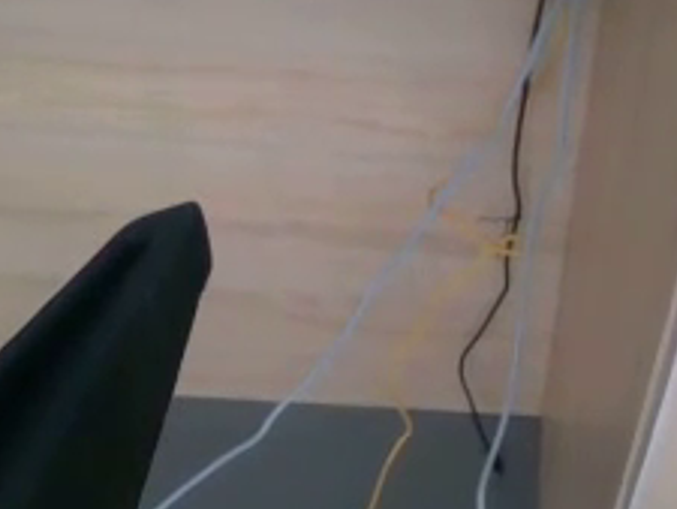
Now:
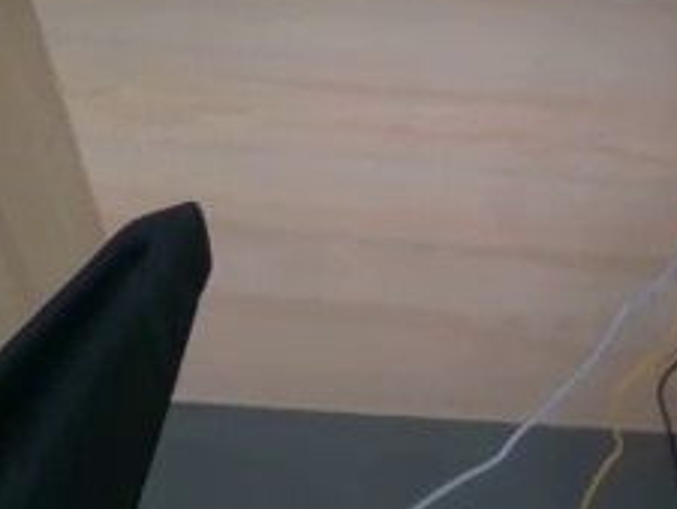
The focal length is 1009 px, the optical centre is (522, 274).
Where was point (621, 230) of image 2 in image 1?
[391, 206]
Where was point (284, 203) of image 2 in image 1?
[53, 180]
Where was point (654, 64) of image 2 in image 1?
[386, 36]
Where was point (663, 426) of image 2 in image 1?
[466, 405]
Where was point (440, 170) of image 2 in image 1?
[199, 145]
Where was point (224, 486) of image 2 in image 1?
hidden
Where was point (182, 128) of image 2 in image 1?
out of view
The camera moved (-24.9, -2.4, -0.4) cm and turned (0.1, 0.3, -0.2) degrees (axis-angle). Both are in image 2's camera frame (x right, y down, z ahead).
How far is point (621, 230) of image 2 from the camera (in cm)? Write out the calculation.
Match in image 1: (391, 206)
Lens distortion: small
Corrected for the turn = (391, 206) rotated by (-0.1, -0.3, 0.2) degrees = (386, 207)
Parallax in x = 386 − 621 = -235 px
Pixels from centre = 386 − 522 = -136 px
Depth = (focal length × move right − pixels from centre × move ahead) / parallax = (1009 × (-24.9) − (-136) × (-0.4)) / (-235) = (-25124.1 − 54.4) / (-235) = -25178.5 / (-235) = 107.1 cm
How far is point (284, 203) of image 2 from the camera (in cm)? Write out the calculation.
Match in image 1: (53, 180)
Lens distortion: small
Corrected for the turn = (53, 180) rotated by (-0.1, -0.3, 0.2) degrees = (47, 180)
Parallax in x = 47 − 284 = -237 px
Pixels from centre = 47 − 522 = -475 px
Depth = (focal length × move right − pixels from centre × move ahead) / parallax = (1009 × (-24.9) − (-475) × (-0.4)) / (-237) = (-25124.1 − 190) / (-237) = -25314.1 / (-237) = 106.8 cm
